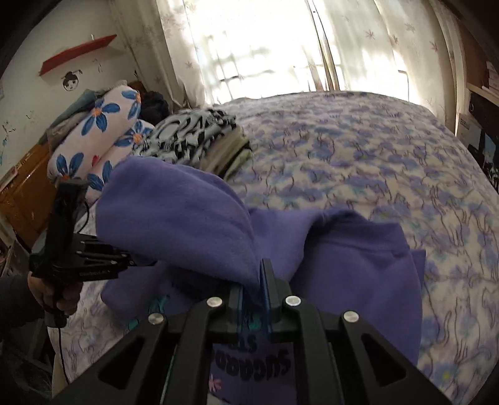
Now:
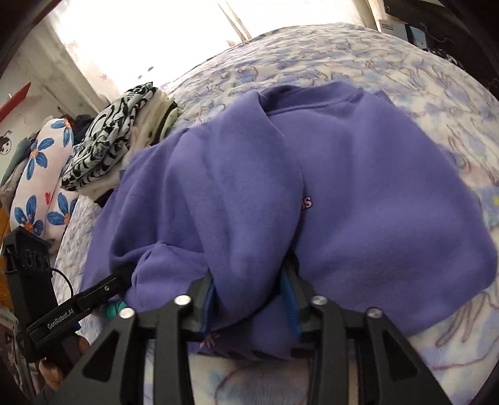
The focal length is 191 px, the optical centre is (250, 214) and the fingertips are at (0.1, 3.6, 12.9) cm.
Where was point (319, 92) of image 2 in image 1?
[373, 232]
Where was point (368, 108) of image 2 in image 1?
[400, 271]
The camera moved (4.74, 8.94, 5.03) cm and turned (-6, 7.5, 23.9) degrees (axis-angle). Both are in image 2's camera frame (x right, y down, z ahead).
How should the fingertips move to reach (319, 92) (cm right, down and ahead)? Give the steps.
In image 1: (373, 232)
Lens distortion: too large to triangulate
Depth by eye ≈ 19.4 cm
Right of the camera ≈ 8.7 cm
Down from the camera ≈ -15.4 cm
Offset = (right, down, depth) - fingertips = (8.7, -15.4, 19.4) - (0.1, 3.6, 12.9) = (8.6, -19.0, 6.5) cm
Is that point where the fingertips would close? no
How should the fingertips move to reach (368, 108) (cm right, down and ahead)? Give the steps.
In image 1: (400, 271)
Lens distortion: too large to triangulate
Depth by eye ≈ 15.0 cm
Right of the camera ≈ 12.4 cm
Down from the camera ≈ -11.1 cm
Offset = (right, down, depth) - fingertips = (12.4, -11.1, 15.0) - (0.1, 3.6, 12.9) = (12.3, -14.7, 2.1) cm
Is that point where the fingertips would close? no
